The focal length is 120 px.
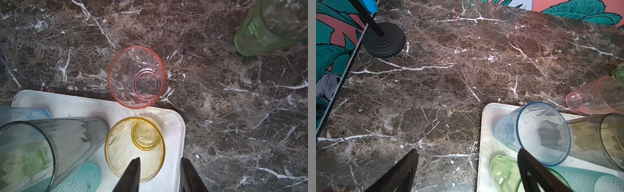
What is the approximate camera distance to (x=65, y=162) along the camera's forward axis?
5.61 inches

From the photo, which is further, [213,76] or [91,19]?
[91,19]

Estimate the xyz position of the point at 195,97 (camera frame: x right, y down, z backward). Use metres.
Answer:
(0.087, 0.003, -0.251)

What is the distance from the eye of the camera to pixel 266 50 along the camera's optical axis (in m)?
0.187

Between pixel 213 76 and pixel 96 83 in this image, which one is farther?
pixel 96 83

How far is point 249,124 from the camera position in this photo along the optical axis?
0.778ft

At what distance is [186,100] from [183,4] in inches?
7.50

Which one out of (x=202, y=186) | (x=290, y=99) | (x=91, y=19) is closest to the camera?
(x=202, y=186)

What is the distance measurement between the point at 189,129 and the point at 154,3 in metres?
0.263

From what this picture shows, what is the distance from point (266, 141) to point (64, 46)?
1.533 feet

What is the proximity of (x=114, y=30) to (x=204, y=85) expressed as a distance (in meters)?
0.224

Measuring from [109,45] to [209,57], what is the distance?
0.217 metres

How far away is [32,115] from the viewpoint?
246 millimetres

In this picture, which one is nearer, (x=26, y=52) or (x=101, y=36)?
(x=101, y=36)

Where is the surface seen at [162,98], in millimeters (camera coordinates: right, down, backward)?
(19, 4, -260)

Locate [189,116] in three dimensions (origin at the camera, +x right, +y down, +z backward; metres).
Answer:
(0.074, 0.039, -0.252)

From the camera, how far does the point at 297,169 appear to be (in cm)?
22.5

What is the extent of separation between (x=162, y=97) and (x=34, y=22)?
0.341 metres

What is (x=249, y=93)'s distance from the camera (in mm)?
238

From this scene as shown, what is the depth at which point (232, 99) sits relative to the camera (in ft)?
0.794

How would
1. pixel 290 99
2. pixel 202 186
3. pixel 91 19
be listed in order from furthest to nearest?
1. pixel 91 19
2. pixel 290 99
3. pixel 202 186

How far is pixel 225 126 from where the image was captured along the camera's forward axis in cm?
24.3

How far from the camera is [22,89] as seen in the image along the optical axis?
0.983 ft
